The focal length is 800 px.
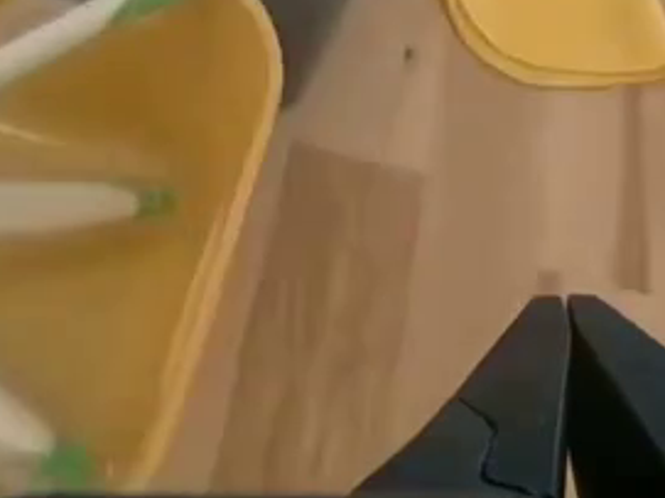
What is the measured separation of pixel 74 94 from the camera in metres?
0.24

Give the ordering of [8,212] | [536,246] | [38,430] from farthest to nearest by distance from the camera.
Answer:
[536,246] → [8,212] → [38,430]

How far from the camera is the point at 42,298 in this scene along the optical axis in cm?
23.0

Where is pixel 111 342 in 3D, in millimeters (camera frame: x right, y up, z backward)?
(-56, -24, -228)

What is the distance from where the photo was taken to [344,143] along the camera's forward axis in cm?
27.4

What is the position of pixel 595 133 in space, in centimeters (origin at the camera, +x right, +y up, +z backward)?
(10.2, 4.5, -29.7)

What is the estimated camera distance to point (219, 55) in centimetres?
20.7

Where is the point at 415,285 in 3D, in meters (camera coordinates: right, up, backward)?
(0.027, -0.012, -0.257)

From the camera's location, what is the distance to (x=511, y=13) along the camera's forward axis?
0.31 metres

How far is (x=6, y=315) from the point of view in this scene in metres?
0.23

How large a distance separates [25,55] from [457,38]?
15.6 cm

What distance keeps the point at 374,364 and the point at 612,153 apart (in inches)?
5.06

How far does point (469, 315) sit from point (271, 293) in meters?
0.06

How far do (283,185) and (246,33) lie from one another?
0.247 ft

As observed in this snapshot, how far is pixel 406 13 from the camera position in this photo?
0.30 m

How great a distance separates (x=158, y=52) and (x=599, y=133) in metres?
0.17

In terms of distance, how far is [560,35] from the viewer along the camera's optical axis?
1.015 feet

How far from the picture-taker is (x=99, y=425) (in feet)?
0.72

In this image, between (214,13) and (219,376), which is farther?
(219,376)

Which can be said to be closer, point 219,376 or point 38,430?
point 38,430

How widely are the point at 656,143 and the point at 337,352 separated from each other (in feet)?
0.51

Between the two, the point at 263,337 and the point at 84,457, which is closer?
the point at 84,457

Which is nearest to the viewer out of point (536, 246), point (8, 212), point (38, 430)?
point (38, 430)
